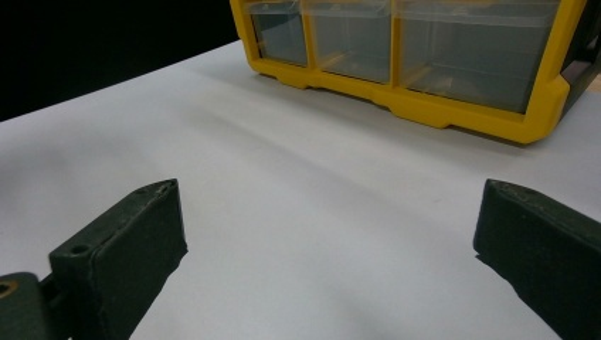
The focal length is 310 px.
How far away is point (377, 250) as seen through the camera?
0.186 meters

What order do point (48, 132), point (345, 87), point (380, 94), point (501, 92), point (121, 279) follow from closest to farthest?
point (121, 279) < point (501, 92) < point (380, 94) < point (345, 87) < point (48, 132)

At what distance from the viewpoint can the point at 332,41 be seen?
34.4 centimetres

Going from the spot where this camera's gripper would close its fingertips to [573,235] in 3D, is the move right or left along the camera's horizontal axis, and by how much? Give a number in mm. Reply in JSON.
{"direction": "right", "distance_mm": 44}

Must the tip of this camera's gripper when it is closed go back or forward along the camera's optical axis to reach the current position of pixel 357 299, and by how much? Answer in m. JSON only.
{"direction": "forward", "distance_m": 0.050}

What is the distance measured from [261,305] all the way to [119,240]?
0.120 meters

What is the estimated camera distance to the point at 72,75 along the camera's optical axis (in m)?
0.819

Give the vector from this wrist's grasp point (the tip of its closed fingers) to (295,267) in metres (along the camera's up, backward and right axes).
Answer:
(-0.052, -0.073, -0.012)

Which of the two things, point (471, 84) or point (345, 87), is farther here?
point (345, 87)

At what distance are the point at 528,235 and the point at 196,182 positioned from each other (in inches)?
9.91

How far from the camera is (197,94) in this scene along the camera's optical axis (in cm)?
46.2

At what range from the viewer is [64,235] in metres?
0.244

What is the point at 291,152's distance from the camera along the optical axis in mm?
290

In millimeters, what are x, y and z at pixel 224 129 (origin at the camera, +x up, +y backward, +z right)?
(46, -351, -86)

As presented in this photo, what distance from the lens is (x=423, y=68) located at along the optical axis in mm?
278

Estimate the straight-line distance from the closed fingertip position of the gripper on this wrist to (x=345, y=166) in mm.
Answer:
148

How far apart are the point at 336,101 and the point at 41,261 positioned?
309 millimetres

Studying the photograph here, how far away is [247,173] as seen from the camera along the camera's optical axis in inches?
10.75

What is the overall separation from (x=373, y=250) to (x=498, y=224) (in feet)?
0.382

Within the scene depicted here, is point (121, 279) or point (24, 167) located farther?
point (24, 167)

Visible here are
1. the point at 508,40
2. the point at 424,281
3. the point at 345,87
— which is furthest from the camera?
the point at 345,87

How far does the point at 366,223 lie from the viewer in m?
0.204

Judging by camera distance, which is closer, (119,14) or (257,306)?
(257,306)

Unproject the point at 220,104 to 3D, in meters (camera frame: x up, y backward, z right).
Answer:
(0.088, -0.413, -0.107)

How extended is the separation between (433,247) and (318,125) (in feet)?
0.586

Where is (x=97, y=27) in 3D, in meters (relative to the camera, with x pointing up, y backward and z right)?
(0.380, -0.817, -0.542)

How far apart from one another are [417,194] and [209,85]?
0.382 meters
